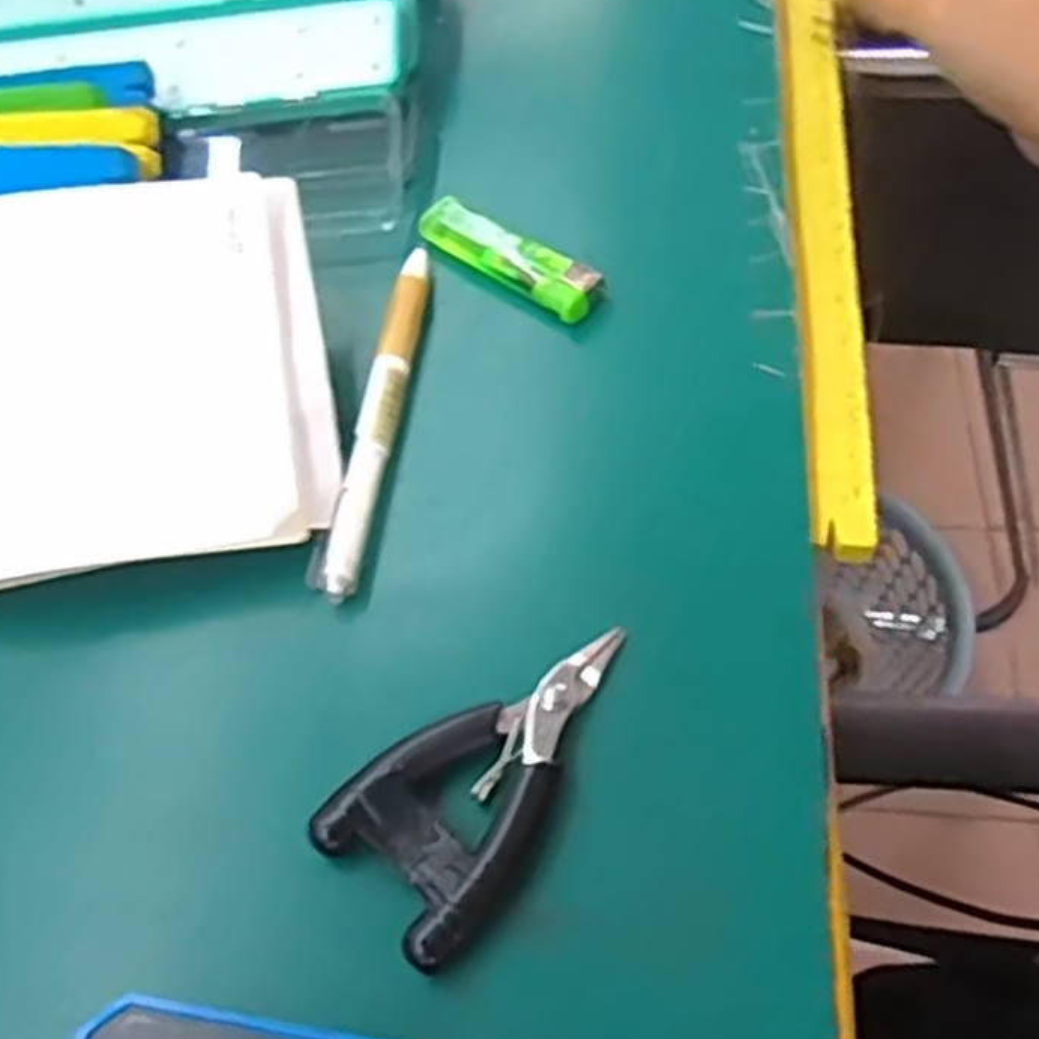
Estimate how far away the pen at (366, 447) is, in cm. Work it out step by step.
Edge pixels: (427, 253), (329, 601)
Physical size across the line of sight ≈ 11.7 cm
Size in the image = sqrt((427 - 329)^2 + (601 - 253)^2) = 362 px
Focal length ≈ 1100 px
Distance from the camera = focal length * physical size / size in the image = 1100 * 11.7 / 362 = 35.6 cm
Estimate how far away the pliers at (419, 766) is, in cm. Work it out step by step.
Edge pixels: (336, 857), (619, 628)
Physical size across the line of sight ≈ 9.4 cm
Size in the image = sqrt((619 - 336)^2 + (857 - 628)^2) = 364 px
Distance from the camera = focal length * physical size / size in the image = 1100 * 9.4 / 364 = 28.4 cm
